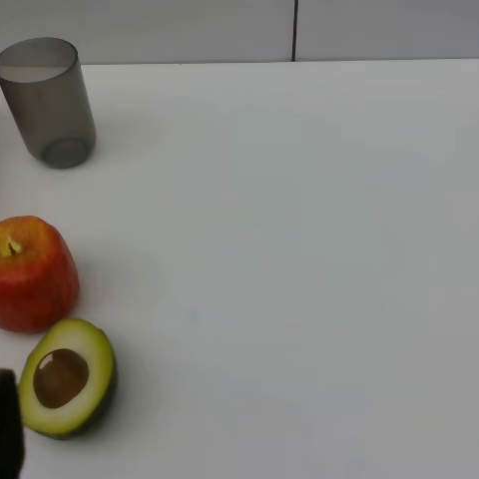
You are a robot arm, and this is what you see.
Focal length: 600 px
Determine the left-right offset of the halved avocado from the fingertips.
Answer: 11 centimetres to the left
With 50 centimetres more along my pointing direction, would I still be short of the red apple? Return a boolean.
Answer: false
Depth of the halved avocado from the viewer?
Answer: 37 centimetres
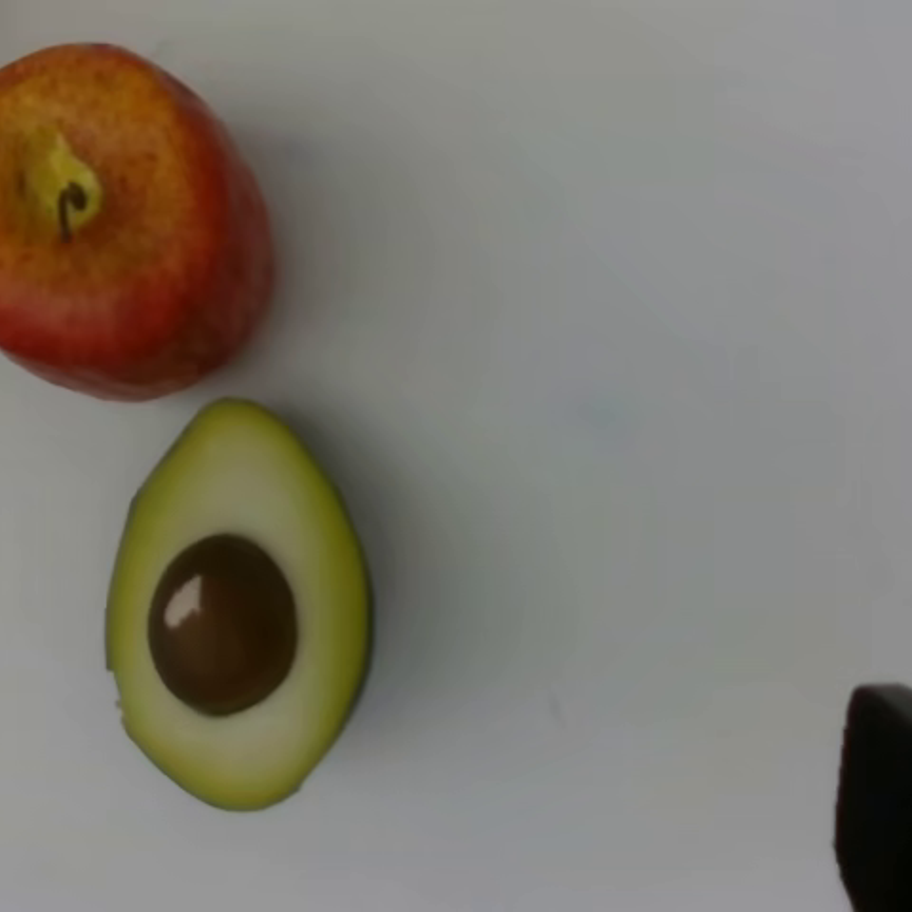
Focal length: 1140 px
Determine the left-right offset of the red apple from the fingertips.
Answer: 6 centimetres to the left
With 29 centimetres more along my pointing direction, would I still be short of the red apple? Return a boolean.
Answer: false
